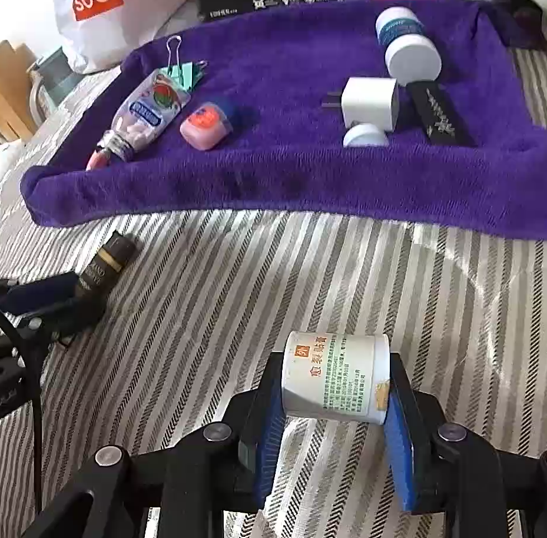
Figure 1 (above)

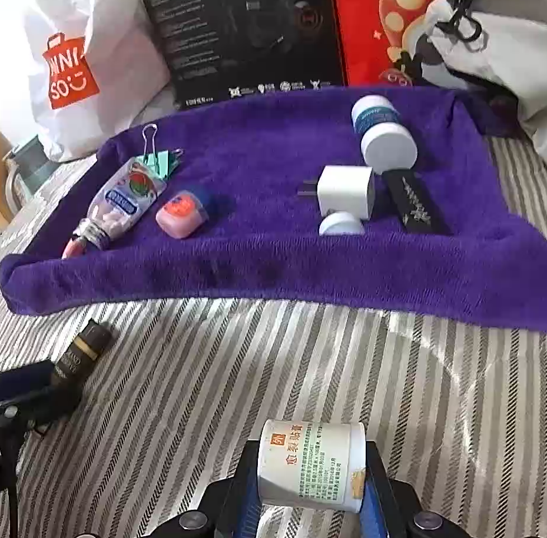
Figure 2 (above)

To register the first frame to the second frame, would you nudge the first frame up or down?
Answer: down
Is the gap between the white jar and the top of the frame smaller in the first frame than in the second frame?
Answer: yes
